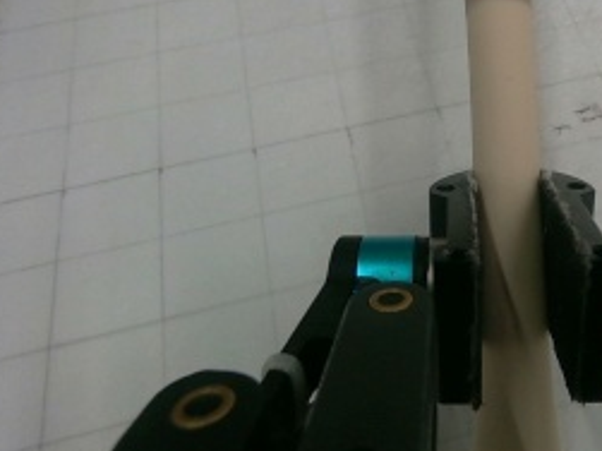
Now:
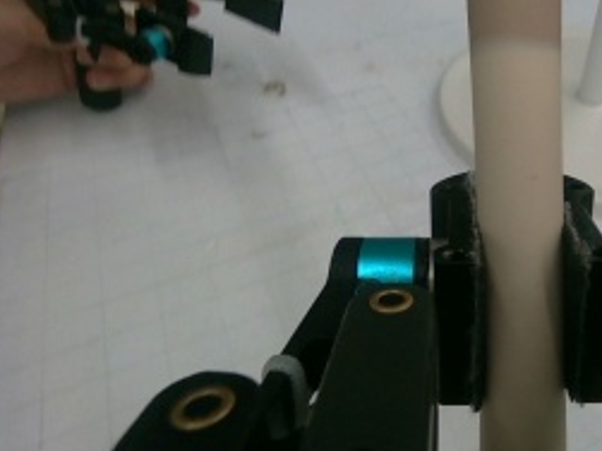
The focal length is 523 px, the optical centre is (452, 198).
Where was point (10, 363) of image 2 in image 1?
[35, 15]
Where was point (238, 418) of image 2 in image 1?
on the gripper
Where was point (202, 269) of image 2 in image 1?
out of view
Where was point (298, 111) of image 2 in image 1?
out of view
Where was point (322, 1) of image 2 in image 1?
out of view
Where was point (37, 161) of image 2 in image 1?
out of view
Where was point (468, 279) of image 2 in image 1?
on the gripper
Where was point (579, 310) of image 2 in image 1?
on the gripper
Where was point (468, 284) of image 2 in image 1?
on the gripper
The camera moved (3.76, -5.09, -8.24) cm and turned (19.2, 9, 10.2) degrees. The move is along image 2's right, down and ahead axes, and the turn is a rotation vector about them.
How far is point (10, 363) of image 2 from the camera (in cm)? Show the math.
Same point in image 1: (35, 15)
Lens distortion: small
With the camera's turn undone = (35, 15) rotated by (-19.2, -9, -10.2) degrees = (-113, 275)
Shift in x = -113 - 10 = -123 px
Pixels from centre = -113 - 452 = -565 px
Depth = (focal length · move right - pixels from centre · move ahead) / shift = (523 · 3.76 - (-565) · (-8.24)) / (-123) = (1966.48 - 4655.6) / (-123) = -2689.12 / (-123) = 21.9 cm
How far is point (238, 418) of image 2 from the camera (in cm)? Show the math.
Same point in image 1: it moves with the camera, so can't triangulate
Estimated depth ≈ 5.2 cm
